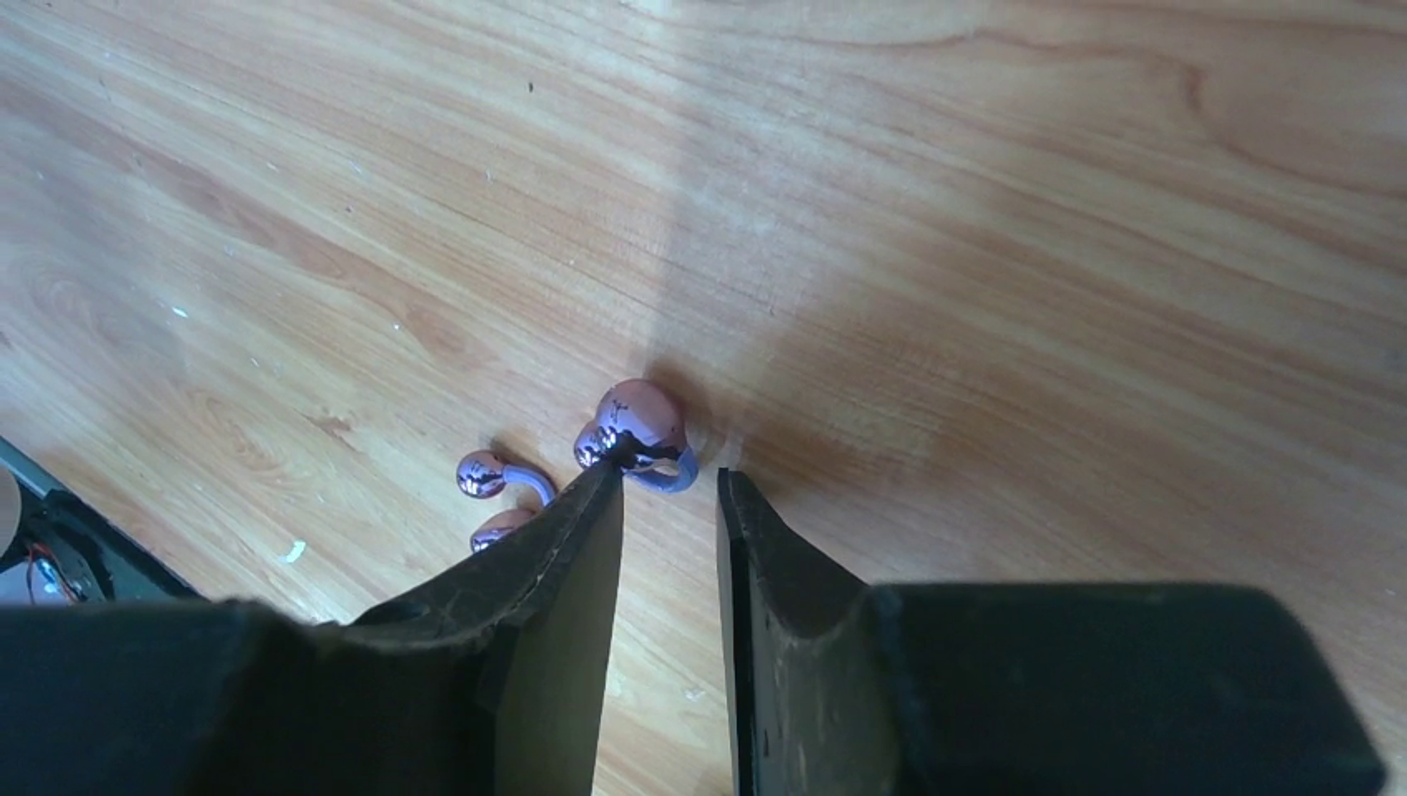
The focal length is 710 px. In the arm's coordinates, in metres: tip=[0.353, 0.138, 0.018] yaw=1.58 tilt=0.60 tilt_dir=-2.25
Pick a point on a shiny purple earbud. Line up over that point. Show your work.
Shiny purple earbud: pixel (632, 435)
Where the gripper would land: (668, 479)
Offset right in the picture ≈ -0.005 m
Offset up in the picture ≈ 0.012 m
Picture right, in the arm's axes = (cos(yaw), sin(yaw)) = (cos(1.58), sin(1.58)) = (-0.009, 1.000)
Picture up, in the arm's axes = (-sin(yaw), cos(yaw)) = (-1.000, -0.009)
Move = offset right * picture right + offset up * picture up = -0.005 * (-0.009, 1.000) + 0.012 * (-1.000, -0.009) = (-0.012, -0.005) m
New position = tip + move = (0.353, 0.138) + (-0.012, -0.005) = (0.341, 0.133) m
Length of the move = sqrt((-0.012)^2 + (-0.005)^2) = 0.013 m
Lined up to begin with (within 0.02 m)? 0.013 < 0.02, so yes
